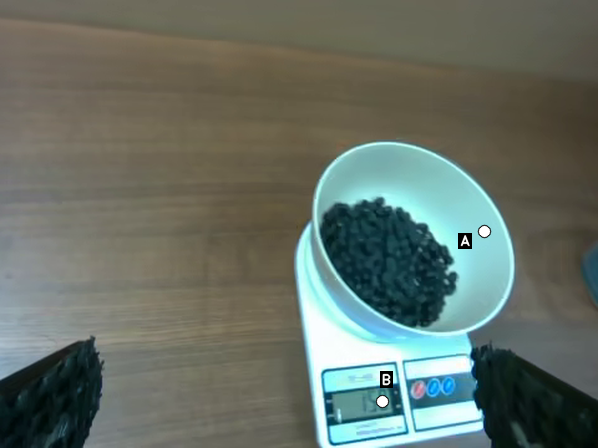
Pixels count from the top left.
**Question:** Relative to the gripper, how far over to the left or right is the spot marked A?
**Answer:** 161 mm to the right

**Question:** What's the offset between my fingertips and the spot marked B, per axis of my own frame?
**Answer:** 69 mm to the right, 199 mm down and 159 mm forward

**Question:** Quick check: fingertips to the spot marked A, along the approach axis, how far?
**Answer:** 242 mm

